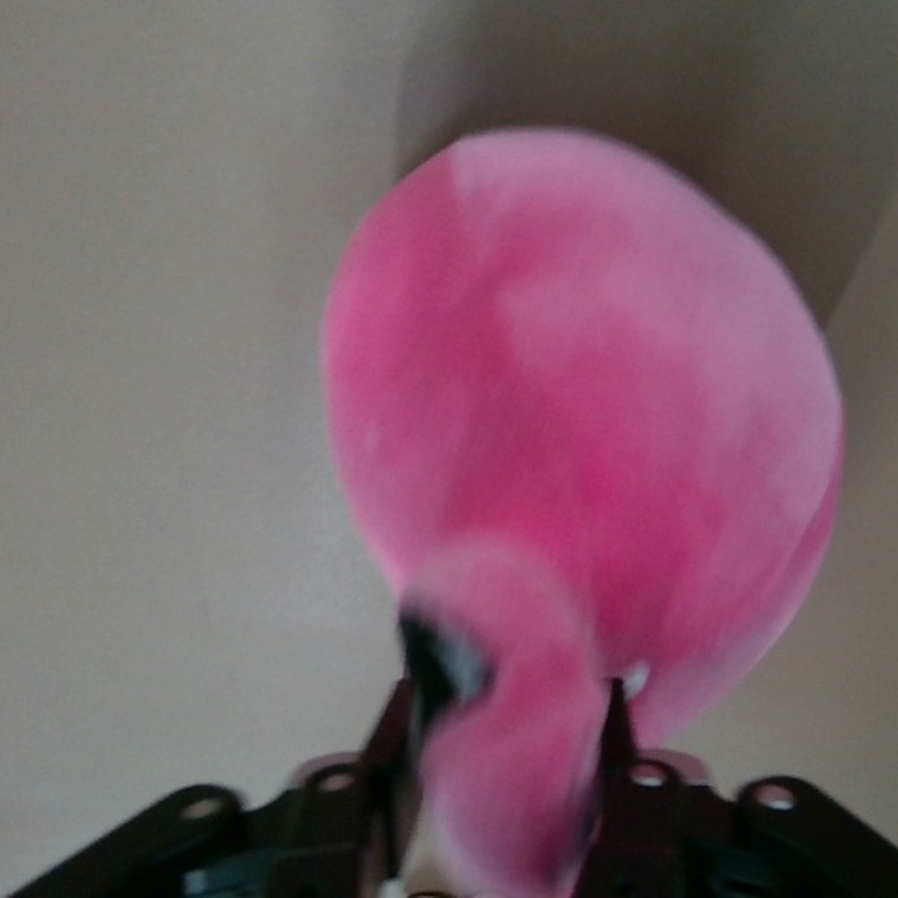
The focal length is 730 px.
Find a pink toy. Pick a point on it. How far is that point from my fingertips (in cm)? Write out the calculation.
Where the fingertips would meet: at (508, 715), depth ~ 16.4 cm
Pink toy: at (582, 393), depth ~ 16.1 cm
Forward = object depth - fingertip depth = 16.1 - 16.4 = -0.3 cm
Right of the fingertips ~ 1.7 cm
Down from the fingertips ~ -7.3 cm
Total distance = sqrt(forward**2 + right**2 + down**2) = sqrt((-0.3)**2 + 1.7**2 + (-7.3)**2) = 7.5 cm
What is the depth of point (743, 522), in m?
0.179
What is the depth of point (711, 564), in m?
0.180
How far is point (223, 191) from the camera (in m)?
0.241
